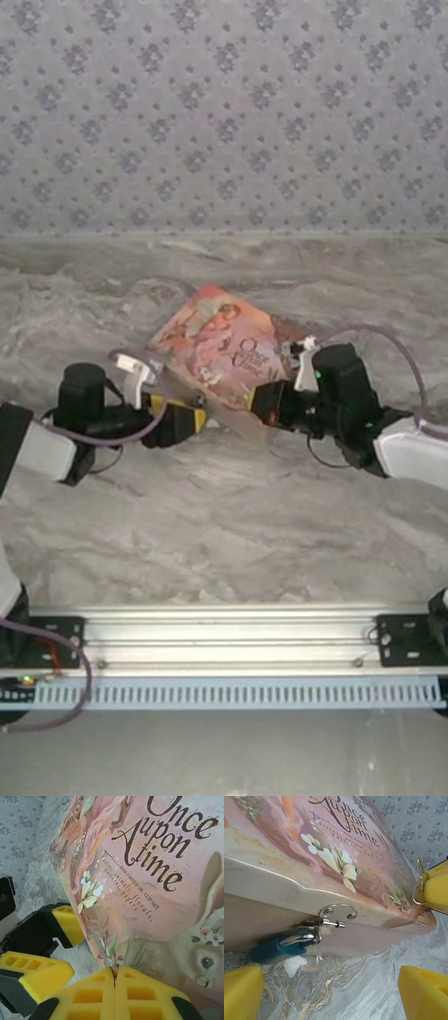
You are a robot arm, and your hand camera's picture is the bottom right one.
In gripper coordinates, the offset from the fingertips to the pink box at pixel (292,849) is 2 cm to the left, 6 cm up and 1 cm forward.
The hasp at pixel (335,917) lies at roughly 10 cm from the camera.
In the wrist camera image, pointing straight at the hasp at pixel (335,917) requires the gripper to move up.
